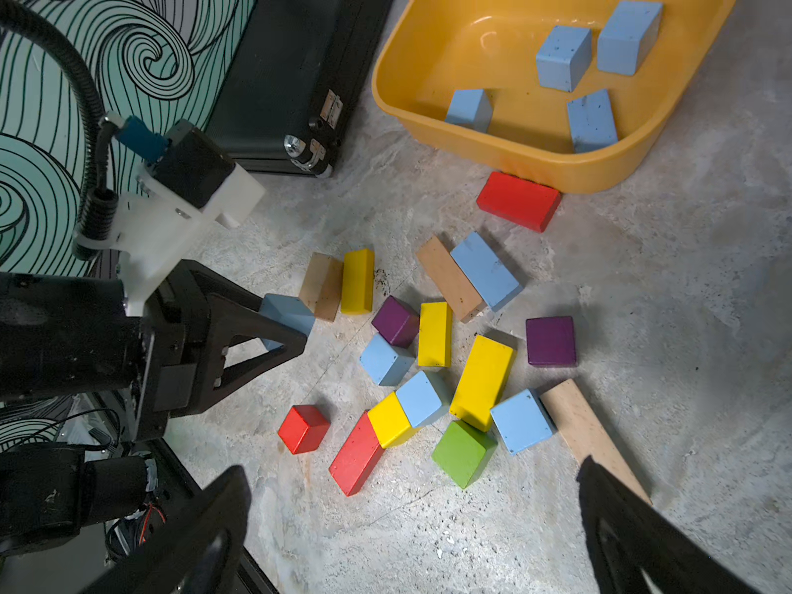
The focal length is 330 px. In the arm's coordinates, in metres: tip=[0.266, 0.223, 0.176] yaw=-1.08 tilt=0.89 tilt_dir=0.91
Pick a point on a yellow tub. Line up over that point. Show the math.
Yellow tub: at (458, 44)
Spot straight below the gripper: (507, 446)
Offset right in the image: about -0.023 m
Offset up in the image: about 0.363 m
Image right, in the arm's axes = (cos(yaw), sin(yaw)) = (cos(-1.08), sin(-1.08)) = (0.471, -0.882)
Image up, in the arm's axes = (-sin(yaw), cos(yaw)) = (0.882, 0.471)
Move = offset right * image right + offset up * image up = -0.023 * (0.471, -0.882) + 0.363 * (0.882, 0.471) = (0.309, 0.191) m
New position = tip + move = (0.266, 0.223) + (0.309, 0.191) = (0.575, 0.414) m
Length of the move = sqrt(0.309^2 + 0.191^2) = 0.363 m
Lined up to begin with (within 0.02 m)? 0.363 >= 0.02, so no
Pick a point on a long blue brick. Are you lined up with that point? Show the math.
Long blue brick: at (491, 279)
Spot straight below the gripper: (507, 446)
Offset right in the image: about -0.005 m
Offset up in the image: about 0.113 m
Image right, in the arm's axes = (cos(yaw), sin(yaw)) = (cos(-1.08), sin(-1.08)) = (0.471, -0.882)
Image up, in the arm's axes = (-sin(yaw), cos(yaw)) = (0.882, 0.471)
Move = offset right * image right + offset up * image up = -0.005 * (0.471, -0.882) + 0.113 * (0.882, 0.471) = (0.097, 0.058) m
New position = tip + move = (0.266, 0.223) + (0.097, 0.058) = (0.363, 0.281) m
Length of the move = sqrt(0.097^2 + 0.058^2) = 0.113 m
Lined up (within 0.02 m)? 0.113 >= 0.02, so no
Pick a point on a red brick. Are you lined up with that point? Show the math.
Red brick: at (514, 199)
Spot straight below the gripper: (507, 446)
Offset right in the image: about 0.018 m
Offset up in the image: about 0.173 m
Image right, in the arm's axes = (cos(yaw), sin(yaw)) = (cos(-1.08), sin(-1.08)) = (0.471, -0.882)
Image up, in the arm's axes = (-sin(yaw), cos(yaw)) = (0.882, 0.471)
Move = offset right * image right + offset up * image up = 0.018 * (0.471, -0.882) + 0.173 * (0.882, 0.471) = (0.161, 0.066) m
New position = tip + move = (0.266, 0.223) + (0.161, 0.066) = (0.427, 0.289) m
Length of the move = sqrt(0.161^2 + 0.066^2) = 0.174 m
Lined up (within 0.02 m)? 0.174 >= 0.02, so no
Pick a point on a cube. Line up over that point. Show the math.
Cube: at (564, 58)
Spot straight below the gripper: (507, 446)
Offset right in the image: about 0.068 m
Offset up in the image: about 0.262 m
Image right, in the arm's axes = (cos(yaw), sin(yaw)) = (cos(-1.08), sin(-1.08)) = (0.471, -0.882)
Image up, in the arm's axes = (-sin(yaw), cos(yaw)) = (0.882, 0.471)
Move = offset right * image right + offset up * image up = 0.068 * (0.471, -0.882) + 0.262 * (0.882, 0.471) = (0.263, 0.063) m
New position = tip + move = (0.266, 0.223) + (0.263, 0.063) = (0.529, 0.286) m
Length of the move = sqrt(0.263^2 + 0.063^2) = 0.270 m
Lined up to begin with (within 0.02 m)? 0.270 >= 0.02, so no
